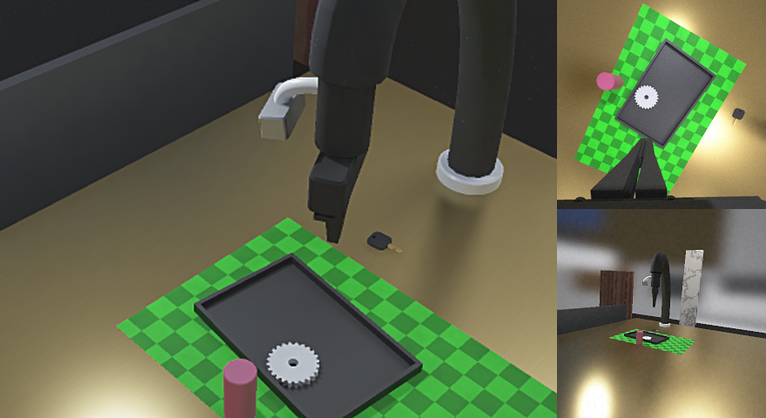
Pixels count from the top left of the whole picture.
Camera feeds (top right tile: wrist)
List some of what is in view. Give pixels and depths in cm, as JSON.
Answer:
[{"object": "cylinder", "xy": [609, 81], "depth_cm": 22.2}, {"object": "gear", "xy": [643, 100], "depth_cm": 28.3}, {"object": "key", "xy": [737, 115], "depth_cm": 30.5}, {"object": "tray", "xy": [673, 93], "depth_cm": 29.1}]

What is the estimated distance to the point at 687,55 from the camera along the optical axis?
0.268m

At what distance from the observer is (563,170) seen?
1.038 feet

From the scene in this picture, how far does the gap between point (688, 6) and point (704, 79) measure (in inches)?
6.51

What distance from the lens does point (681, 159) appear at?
1.062 feet

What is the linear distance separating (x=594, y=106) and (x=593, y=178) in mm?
200

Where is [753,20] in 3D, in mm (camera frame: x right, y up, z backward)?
(211, 192, -274)

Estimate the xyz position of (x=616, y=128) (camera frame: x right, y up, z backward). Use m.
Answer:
(-0.115, -0.062, -0.303)

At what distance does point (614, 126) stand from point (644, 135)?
3.20 inches

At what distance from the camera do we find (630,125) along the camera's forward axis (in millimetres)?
293

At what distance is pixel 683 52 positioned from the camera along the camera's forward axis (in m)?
0.266

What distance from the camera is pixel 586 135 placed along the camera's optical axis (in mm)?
303

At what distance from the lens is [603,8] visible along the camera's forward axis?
0.259m

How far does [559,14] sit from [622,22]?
13.5 cm

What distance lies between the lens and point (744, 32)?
0.910 feet
